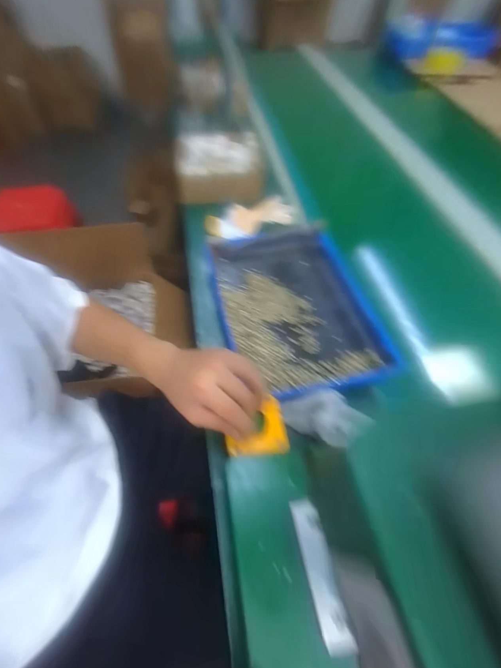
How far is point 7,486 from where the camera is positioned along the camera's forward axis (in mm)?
245

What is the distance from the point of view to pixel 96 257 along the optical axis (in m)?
1.385

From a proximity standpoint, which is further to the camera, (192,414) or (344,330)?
(344,330)

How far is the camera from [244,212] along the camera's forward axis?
0.671 metres

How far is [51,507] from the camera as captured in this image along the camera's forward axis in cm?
30.9

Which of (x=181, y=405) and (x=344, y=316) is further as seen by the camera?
(x=344, y=316)

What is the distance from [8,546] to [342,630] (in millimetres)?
296

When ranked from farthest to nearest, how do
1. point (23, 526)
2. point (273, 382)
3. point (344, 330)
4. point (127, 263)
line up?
point (127, 263) > point (344, 330) > point (273, 382) > point (23, 526)

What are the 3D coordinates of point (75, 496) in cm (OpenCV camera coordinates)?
(-22.0, 20.1, 34.9)

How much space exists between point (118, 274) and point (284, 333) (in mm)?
1208

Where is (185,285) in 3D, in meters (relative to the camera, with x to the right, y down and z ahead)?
(-0.321, -0.248, 1.395)

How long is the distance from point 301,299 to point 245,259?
141 mm

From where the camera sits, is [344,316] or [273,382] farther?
[344,316]

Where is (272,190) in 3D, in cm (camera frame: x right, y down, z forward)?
(5.2, -37.4, 74.7)

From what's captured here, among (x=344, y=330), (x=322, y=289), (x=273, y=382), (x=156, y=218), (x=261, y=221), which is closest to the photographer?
(x=273, y=382)

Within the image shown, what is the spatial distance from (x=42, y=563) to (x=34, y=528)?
0.040 m

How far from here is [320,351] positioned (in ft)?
1.607

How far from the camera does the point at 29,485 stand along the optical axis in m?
0.274

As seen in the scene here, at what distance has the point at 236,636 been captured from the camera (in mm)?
279

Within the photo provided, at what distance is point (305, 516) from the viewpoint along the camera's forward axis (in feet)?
0.990

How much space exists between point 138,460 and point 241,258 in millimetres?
427

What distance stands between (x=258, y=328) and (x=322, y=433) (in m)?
0.188

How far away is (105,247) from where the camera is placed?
4.533ft
